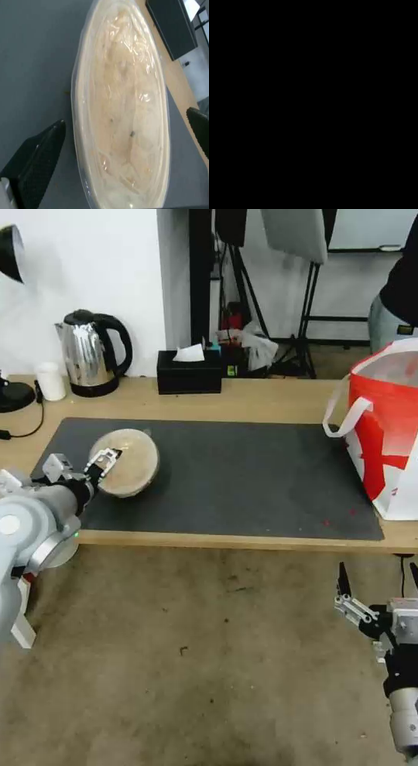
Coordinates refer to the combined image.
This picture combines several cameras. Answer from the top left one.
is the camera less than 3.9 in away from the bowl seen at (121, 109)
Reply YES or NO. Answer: NO
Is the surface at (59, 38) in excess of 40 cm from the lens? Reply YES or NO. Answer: NO
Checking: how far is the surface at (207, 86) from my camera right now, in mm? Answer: 2464 mm
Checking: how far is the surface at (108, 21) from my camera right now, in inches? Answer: 6.4 in
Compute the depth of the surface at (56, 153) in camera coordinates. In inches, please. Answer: 4.0 in
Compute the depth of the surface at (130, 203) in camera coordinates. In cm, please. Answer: 12.2 cm
